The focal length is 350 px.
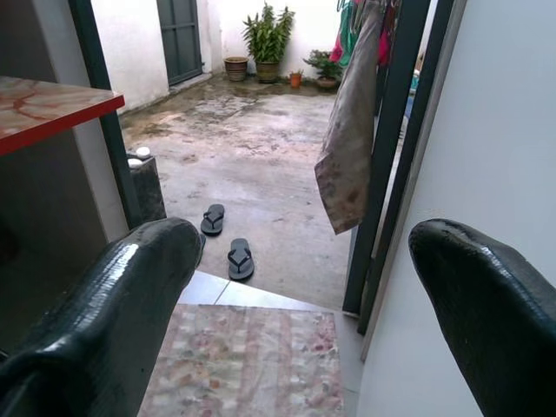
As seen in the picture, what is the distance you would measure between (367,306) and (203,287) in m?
0.554

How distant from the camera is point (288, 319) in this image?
3.565 feet

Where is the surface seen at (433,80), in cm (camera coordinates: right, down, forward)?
(29.5, -23.6, 66.4)

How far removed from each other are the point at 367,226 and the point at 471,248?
0.865 m

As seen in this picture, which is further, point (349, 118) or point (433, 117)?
point (349, 118)

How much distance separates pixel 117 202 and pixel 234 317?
0.520 meters

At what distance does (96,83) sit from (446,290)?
3.530 feet

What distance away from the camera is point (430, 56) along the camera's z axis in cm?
66.6

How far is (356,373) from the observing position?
3.109 ft

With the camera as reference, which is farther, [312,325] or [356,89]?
[312,325]

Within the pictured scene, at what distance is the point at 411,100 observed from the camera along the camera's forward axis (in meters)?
0.747

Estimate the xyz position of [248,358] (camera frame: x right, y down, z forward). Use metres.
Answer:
(-0.082, 0.433, 0.981)

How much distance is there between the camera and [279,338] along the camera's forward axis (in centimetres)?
103.4

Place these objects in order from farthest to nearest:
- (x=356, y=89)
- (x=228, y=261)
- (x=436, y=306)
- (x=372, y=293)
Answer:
(x=228, y=261) > (x=372, y=293) > (x=356, y=89) > (x=436, y=306)

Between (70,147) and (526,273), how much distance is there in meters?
1.085

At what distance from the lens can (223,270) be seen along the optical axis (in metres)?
1.335

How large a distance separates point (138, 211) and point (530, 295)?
1.244 meters

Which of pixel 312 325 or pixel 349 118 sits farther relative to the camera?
pixel 312 325

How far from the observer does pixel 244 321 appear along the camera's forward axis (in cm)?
108.2

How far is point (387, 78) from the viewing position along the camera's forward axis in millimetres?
739

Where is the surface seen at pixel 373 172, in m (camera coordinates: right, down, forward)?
(0.227, -0.075, 0.828)

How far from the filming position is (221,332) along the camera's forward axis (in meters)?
1.051

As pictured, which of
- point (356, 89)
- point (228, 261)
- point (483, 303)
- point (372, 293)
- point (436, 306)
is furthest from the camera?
point (228, 261)
